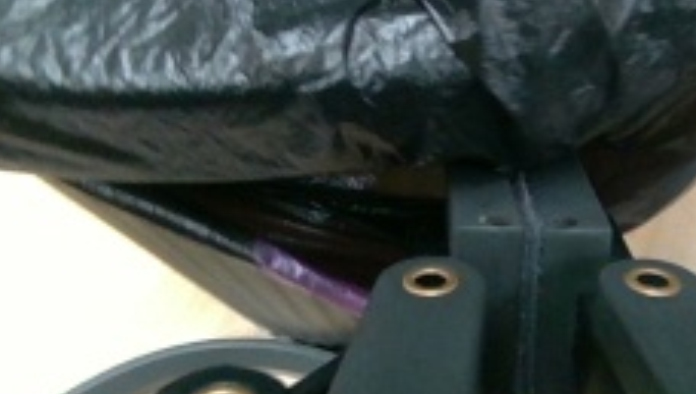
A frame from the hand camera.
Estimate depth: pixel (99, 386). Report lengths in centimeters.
32.8 cm
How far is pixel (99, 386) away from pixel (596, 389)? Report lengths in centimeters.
29.3 cm
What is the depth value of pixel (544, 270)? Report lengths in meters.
0.088 m
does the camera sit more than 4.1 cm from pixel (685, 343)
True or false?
True
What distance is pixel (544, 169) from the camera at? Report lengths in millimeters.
105 mm
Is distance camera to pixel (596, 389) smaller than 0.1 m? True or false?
True
